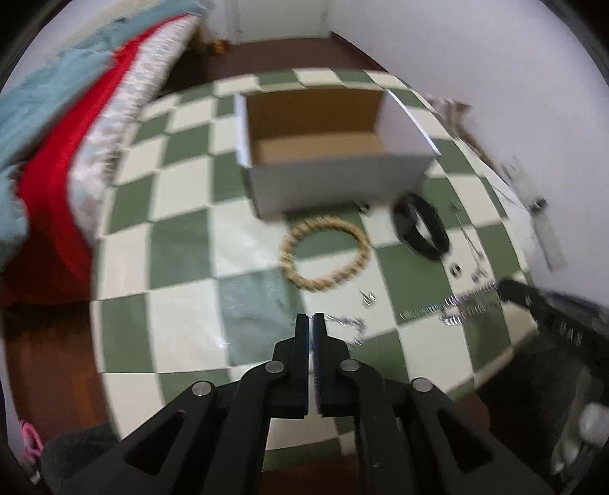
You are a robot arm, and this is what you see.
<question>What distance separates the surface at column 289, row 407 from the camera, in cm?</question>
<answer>About 6.4 cm.</answer>
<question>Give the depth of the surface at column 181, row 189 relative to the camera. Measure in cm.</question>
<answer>It's roughly 22.7 cm from the lens.</answer>
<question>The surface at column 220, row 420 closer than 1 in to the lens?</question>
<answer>Nope</answer>
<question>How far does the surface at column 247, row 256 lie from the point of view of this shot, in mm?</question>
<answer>The depth is 204 mm.</answer>
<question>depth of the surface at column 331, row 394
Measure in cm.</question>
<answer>The surface at column 331, row 394 sits about 6.7 cm away.</answer>
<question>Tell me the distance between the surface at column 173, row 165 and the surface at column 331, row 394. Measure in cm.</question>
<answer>I get 29.2 cm.</answer>
